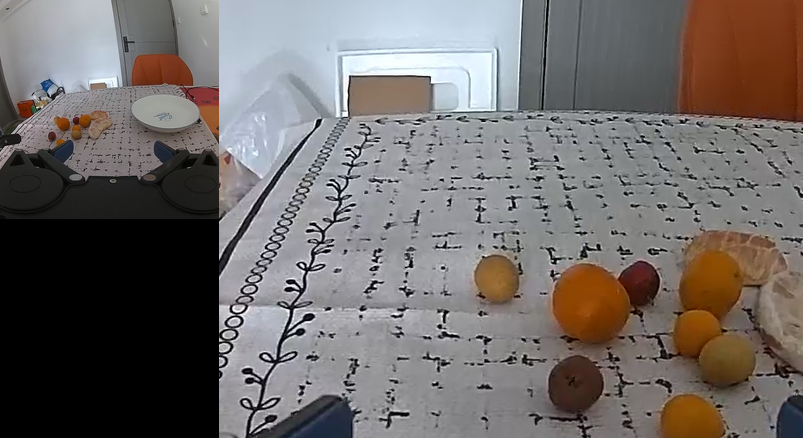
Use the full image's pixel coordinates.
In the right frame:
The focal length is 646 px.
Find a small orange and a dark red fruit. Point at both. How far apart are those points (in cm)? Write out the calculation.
Small orange: pixel (691, 419), depth ≈ 26.9 cm
Dark red fruit: pixel (575, 381), depth ≈ 28.5 cm
Gap in the image plane ≈ 5.2 cm
Depth gap = 28.5 − 26.9 = 1.6 cm
Straight-line distance = √(gap in the image plane² + depth gap²) = √(5.2² + 1.6²) = 5.4 cm
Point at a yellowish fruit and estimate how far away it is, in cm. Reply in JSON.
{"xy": [495, 276], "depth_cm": 35.9}
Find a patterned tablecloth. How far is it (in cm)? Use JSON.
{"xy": [487, 208], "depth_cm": 46.0}
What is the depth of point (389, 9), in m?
1.706
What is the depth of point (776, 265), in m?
0.401
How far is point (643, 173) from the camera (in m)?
0.532
